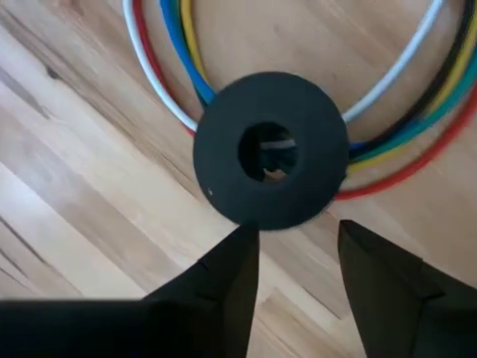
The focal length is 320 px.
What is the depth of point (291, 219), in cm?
13.1
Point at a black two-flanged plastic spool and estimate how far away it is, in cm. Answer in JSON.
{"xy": [271, 99], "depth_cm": 13.0}
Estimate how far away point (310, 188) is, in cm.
12.8
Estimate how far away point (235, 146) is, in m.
0.134
